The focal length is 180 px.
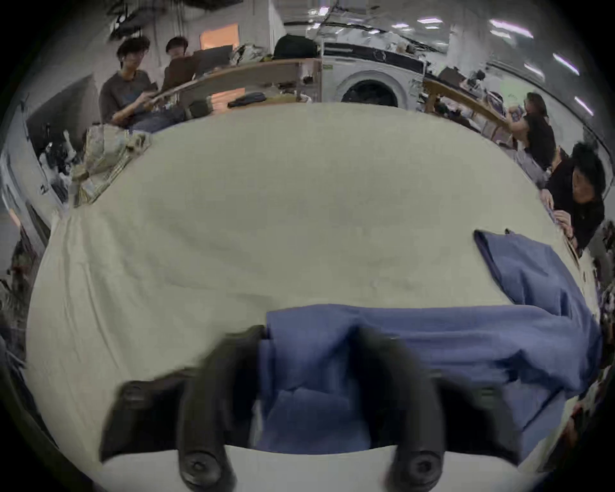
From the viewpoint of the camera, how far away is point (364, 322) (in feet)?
0.412

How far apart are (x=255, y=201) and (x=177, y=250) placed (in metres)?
0.091

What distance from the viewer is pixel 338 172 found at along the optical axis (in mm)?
208

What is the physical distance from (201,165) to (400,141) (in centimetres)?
35.8

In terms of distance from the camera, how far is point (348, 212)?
166mm

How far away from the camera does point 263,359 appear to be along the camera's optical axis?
0.331 feet

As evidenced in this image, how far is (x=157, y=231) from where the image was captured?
159 millimetres

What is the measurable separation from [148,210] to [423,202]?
345 millimetres

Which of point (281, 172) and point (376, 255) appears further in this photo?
point (281, 172)

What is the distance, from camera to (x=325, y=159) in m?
0.228

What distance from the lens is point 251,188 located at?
192 mm

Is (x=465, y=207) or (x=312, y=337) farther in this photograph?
(x=465, y=207)

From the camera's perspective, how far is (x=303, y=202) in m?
0.175

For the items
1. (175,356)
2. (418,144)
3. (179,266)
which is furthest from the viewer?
(418,144)

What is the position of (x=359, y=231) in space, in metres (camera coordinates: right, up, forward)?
(0.045, 0.013, 0.153)

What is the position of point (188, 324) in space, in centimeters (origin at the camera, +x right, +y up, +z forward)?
(-8.7, -5.7, 10.7)

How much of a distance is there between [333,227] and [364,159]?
5.50 inches

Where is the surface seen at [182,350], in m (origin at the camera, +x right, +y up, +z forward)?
(-0.088, -0.073, 0.095)

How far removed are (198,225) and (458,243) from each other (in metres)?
0.264

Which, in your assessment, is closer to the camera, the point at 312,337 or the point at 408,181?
the point at 312,337

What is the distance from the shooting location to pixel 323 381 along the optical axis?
0.317 ft

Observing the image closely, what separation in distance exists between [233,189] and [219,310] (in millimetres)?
137

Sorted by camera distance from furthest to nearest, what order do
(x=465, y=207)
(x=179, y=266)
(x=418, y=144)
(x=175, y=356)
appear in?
1. (x=418, y=144)
2. (x=465, y=207)
3. (x=179, y=266)
4. (x=175, y=356)
